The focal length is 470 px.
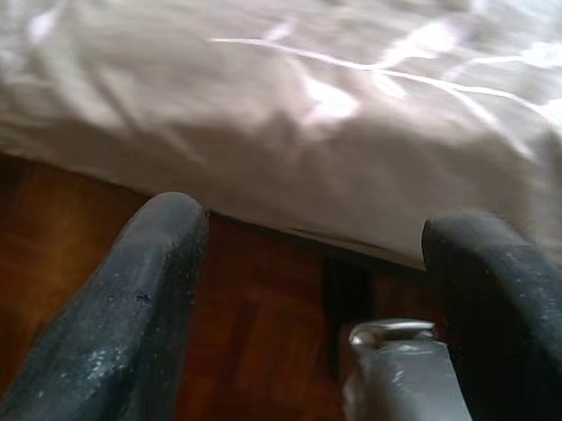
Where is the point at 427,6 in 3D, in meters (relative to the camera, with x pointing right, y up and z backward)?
(0.077, 0.107, -0.236)

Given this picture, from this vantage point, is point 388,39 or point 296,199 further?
point 296,199

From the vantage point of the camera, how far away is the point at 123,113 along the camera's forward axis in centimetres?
25.8

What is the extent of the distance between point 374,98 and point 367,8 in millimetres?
49

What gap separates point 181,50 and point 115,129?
59 millimetres

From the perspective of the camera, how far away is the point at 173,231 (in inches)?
3.12

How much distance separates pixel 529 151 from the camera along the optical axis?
0.757 feet

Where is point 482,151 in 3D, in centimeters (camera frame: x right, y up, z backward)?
(10.3, 3.1, -23.3)

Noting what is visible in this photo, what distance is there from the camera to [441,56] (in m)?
0.23

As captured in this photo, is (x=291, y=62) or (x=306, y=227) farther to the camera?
(x=306, y=227)

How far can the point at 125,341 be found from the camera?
57 millimetres

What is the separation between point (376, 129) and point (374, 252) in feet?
0.32

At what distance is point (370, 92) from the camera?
0.24m

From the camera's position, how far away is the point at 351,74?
23.7 cm

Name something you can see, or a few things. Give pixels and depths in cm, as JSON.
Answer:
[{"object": "floor", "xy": [17, 244], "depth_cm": 86.0}]

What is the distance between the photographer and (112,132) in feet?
0.87

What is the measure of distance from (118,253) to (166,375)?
20 millimetres
